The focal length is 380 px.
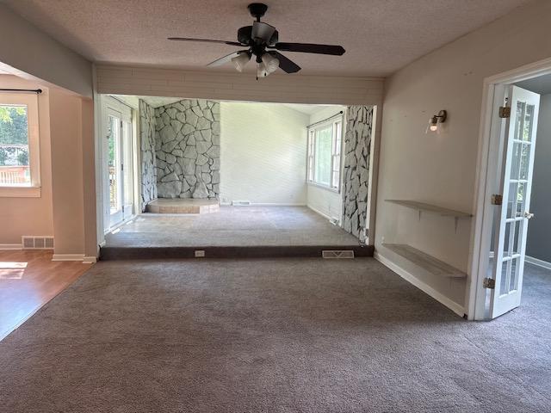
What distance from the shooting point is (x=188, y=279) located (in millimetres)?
4191

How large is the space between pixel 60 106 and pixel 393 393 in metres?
4.75

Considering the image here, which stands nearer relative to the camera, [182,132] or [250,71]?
[250,71]

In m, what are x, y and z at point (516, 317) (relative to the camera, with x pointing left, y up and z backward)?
(-2.11, -0.97, -3.32)

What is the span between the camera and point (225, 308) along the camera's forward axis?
3398 millimetres

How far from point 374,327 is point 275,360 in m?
0.96

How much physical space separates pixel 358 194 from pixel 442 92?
2408 millimetres

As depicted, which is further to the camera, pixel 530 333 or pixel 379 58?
pixel 379 58

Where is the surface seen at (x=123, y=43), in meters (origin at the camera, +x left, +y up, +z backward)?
(1.50, 1.61, -3.74)

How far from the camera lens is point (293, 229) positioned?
6.47m

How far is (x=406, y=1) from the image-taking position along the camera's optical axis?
2654mm

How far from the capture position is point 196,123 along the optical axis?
29.5ft

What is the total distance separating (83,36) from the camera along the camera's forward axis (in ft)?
11.6

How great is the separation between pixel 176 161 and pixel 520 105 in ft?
23.9

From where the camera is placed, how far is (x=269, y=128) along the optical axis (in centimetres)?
946

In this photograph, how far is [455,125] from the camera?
11.4ft

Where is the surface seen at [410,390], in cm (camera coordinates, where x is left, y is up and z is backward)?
(-80, -109, -224)

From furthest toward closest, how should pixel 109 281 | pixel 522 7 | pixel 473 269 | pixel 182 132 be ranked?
pixel 182 132 → pixel 109 281 → pixel 473 269 → pixel 522 7

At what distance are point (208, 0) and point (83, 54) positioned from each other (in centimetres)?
226

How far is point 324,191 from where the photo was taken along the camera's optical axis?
8.17 m

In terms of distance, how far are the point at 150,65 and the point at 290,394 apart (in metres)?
4.06

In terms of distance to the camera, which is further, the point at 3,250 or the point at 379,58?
the point at 3,250

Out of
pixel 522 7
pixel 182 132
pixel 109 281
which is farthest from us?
pixel 182 132
